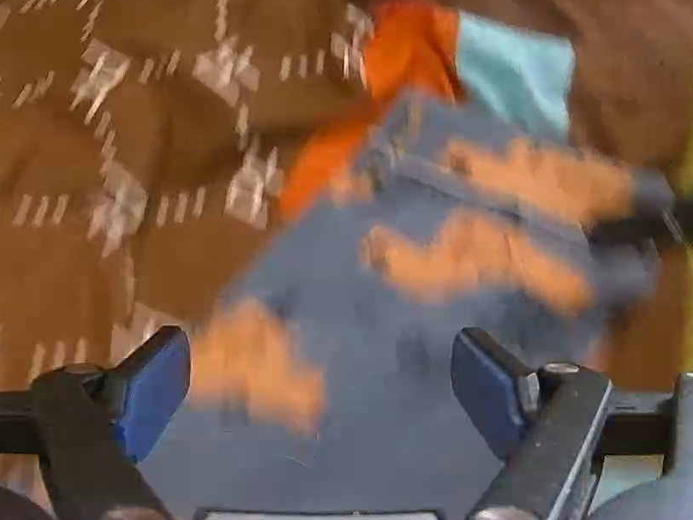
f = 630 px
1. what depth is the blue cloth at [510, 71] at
Maybe 0.296 m.
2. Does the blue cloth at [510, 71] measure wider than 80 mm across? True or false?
False
